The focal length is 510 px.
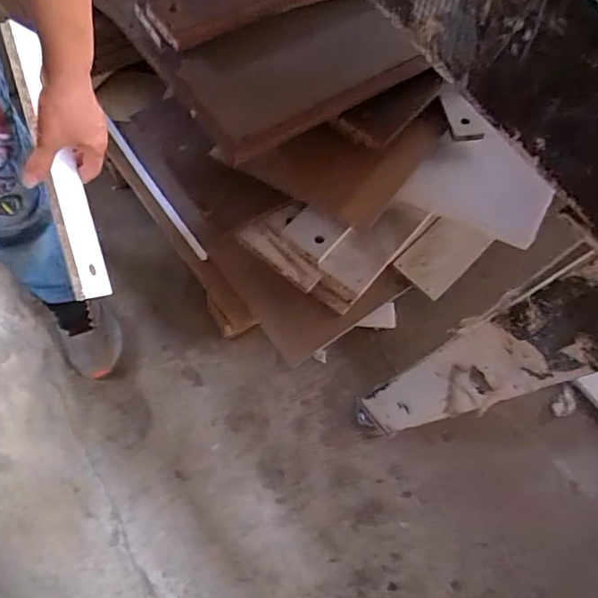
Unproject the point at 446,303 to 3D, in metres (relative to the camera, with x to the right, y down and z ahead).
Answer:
(0.307, 0.015, 1.125)

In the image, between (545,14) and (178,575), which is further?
(178,575)

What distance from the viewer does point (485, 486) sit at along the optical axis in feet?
3.363

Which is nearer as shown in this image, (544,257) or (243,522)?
(544,257)

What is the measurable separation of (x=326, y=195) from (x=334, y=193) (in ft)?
0.042

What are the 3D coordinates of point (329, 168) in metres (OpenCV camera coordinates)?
(0.044, -0.202, 0.828)

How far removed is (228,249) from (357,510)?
54.4 centimetres

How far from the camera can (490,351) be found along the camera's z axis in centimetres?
51.9

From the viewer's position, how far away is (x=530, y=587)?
912 mm

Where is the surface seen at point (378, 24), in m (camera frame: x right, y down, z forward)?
(0.106, -0.378, 0.759)

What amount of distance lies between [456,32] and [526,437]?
0.937 m

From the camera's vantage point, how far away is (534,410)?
3.636 ft

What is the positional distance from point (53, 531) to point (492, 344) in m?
0.832

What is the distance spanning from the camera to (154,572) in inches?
34.05

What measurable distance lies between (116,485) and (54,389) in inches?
9.26

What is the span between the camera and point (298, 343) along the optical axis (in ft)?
3.116

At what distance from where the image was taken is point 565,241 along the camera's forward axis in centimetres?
73.4

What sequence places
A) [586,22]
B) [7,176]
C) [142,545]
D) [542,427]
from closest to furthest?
1. [586,22]
2. [7,176]
3. [142,545]
4. [542,427]

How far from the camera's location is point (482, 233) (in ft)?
3.117

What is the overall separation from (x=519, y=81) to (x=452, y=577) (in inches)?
33.57

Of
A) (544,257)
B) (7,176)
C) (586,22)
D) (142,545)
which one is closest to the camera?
(586,22)

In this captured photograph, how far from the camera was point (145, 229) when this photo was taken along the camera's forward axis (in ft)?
3.746
